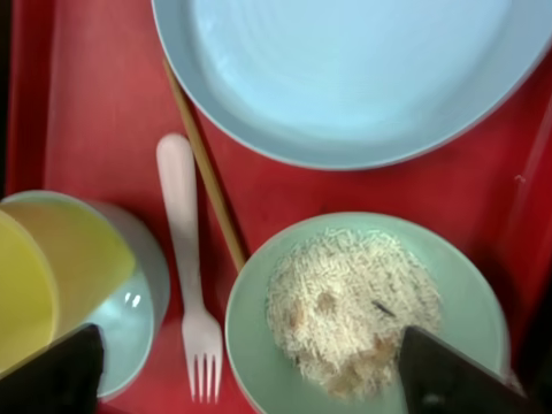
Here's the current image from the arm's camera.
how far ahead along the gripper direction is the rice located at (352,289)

3.4 in

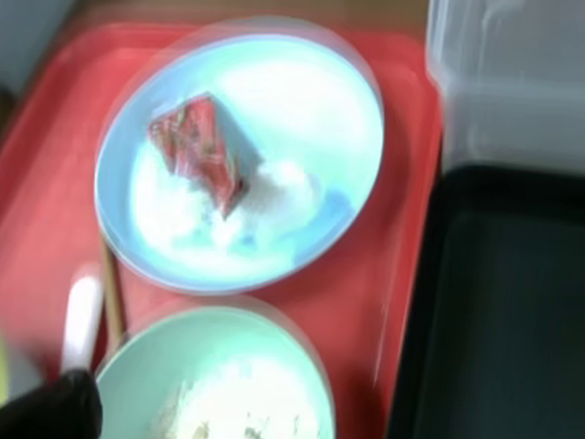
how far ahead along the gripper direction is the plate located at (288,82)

11.3 in

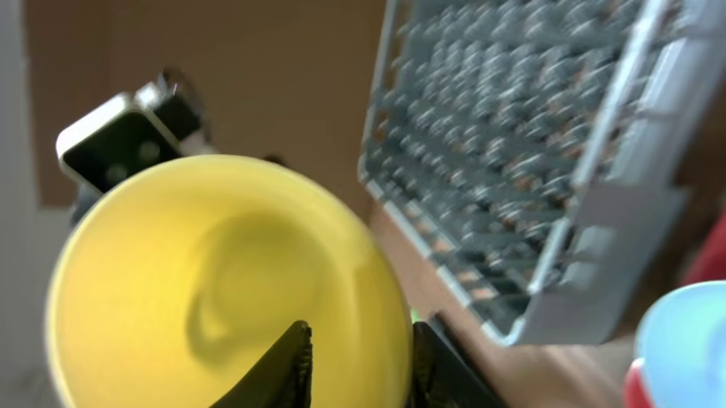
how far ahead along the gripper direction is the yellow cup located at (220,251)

1.6 in

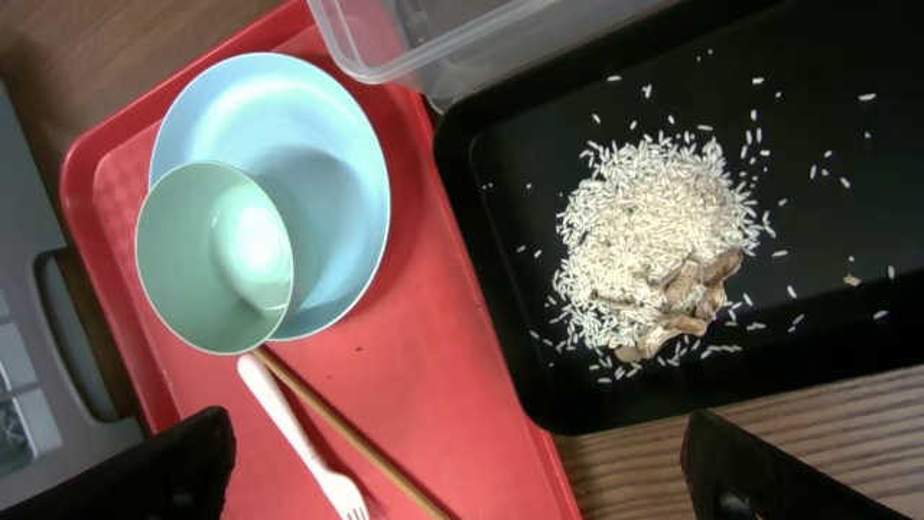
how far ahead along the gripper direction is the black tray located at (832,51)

7.0 in

